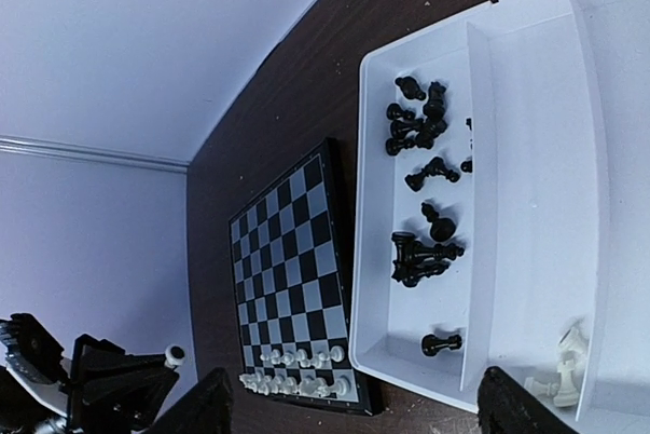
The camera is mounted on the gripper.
how much further does the gripper need to advance to be level with the white pawn at pixel (568,395)
No need to be exact. 45 mm
How far up or down in the gripper frame must the TCP shift to be aligned with the white moulded tray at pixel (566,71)? No need to be exact. 80 mm up
how far is the white moulded tray off the gripper centerline, left or right? No need to be exact. 141 mm right
alignment move for the white pawn at pixel (568,395)? No need to be exact. 128 mm right; 90 mm down
Ignoring left-right and up-down, how far ahead of the fingers along the gripper's pointing direction is the white moulded tray? No need to be exact. 158 mm
